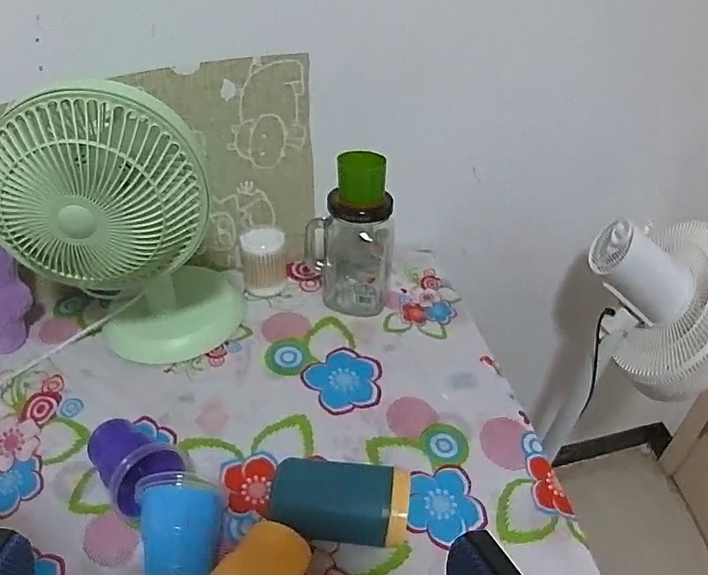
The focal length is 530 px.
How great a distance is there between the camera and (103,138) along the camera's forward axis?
0.370 m

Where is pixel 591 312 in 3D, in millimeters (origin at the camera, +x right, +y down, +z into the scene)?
(467, 29, 971)

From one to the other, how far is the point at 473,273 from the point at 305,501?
0.548 metres

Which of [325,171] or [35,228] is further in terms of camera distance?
[325,171]

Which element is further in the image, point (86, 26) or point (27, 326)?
point (27, 326)

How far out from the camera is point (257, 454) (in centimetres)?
47.1

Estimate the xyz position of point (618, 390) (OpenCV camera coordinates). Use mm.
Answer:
(672, 219, 1203)

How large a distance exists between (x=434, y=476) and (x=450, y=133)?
0.446m

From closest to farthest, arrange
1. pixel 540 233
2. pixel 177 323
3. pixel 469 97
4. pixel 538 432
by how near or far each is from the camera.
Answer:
pixel 177 323, pixel 469 97, pixel 540 233, pixel 538 432

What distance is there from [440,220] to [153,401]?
0.471m

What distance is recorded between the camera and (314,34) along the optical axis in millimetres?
576

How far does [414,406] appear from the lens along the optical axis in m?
0.530

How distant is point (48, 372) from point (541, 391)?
930mm

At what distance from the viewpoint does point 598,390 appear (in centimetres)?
117.9

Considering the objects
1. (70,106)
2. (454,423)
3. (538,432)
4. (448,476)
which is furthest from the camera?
(538,432)

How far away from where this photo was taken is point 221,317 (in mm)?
603

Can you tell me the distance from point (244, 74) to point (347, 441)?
422mm

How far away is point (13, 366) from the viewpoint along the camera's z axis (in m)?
0.545

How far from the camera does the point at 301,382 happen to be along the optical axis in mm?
549

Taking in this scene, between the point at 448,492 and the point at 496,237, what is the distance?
46.8cm

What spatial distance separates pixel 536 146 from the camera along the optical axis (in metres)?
0.739

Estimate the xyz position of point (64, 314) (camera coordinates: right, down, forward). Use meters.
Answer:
(-0.377, 0.026, 0.628)

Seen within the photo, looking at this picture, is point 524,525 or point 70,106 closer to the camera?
point 70,106
